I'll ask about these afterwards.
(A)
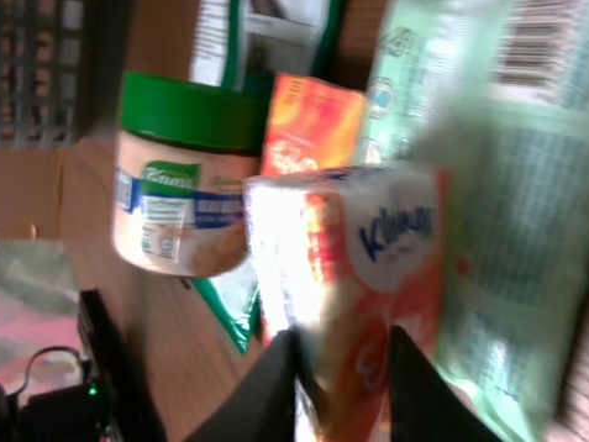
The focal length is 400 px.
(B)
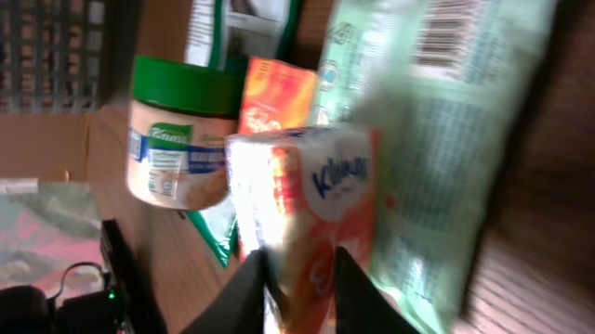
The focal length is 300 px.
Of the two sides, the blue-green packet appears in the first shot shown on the right.
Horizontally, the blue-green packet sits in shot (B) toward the right.
